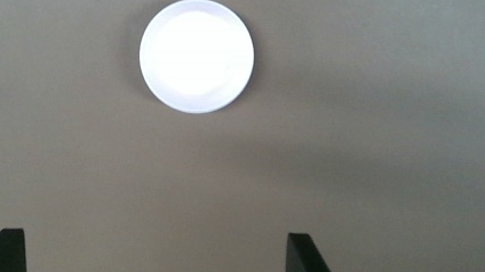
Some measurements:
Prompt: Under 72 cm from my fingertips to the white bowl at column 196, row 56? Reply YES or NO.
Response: YES

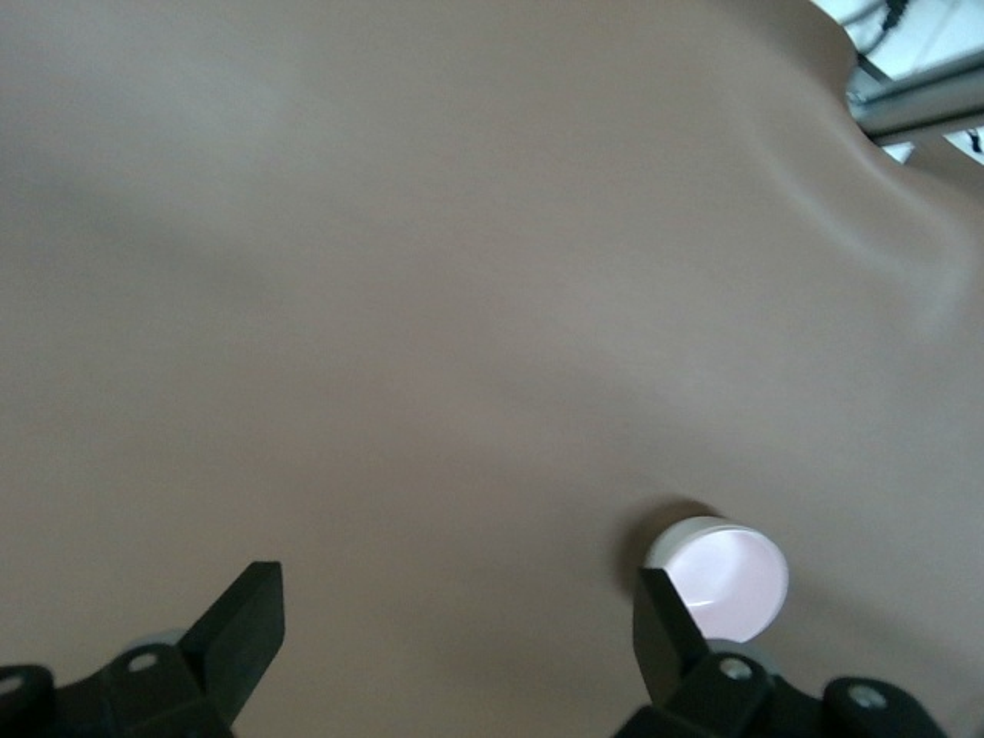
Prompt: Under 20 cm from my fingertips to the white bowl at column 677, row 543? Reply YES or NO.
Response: NO

